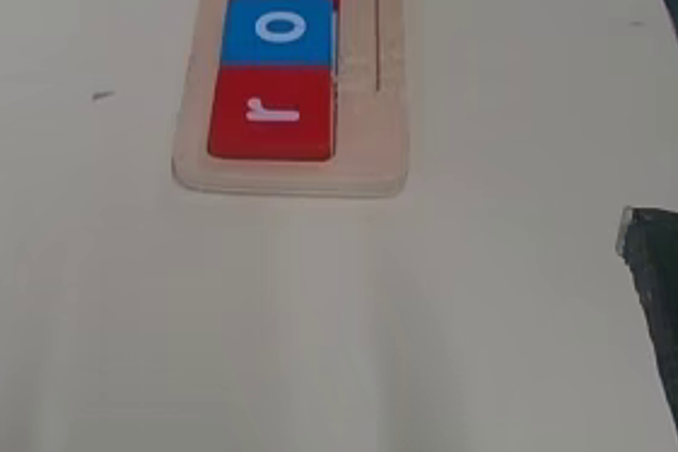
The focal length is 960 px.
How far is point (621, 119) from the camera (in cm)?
24.6
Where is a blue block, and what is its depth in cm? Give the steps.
Pixel: (273, 30)
Edges: (225, 31), (334, 31)
Size in the image = 334 - 225 = 109 px
Physical size ≈ 3.0 cm
Depth = focal length * physical size / size in the image = 960 * 3.0 / 109 = 26.4 cm
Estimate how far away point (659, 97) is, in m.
0.25
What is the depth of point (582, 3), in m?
0.28
